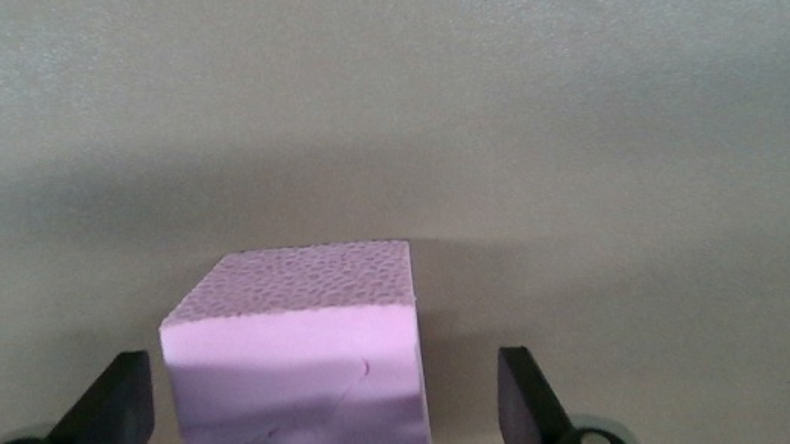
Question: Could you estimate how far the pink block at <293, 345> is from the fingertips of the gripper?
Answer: My estimate: 3.4cm.

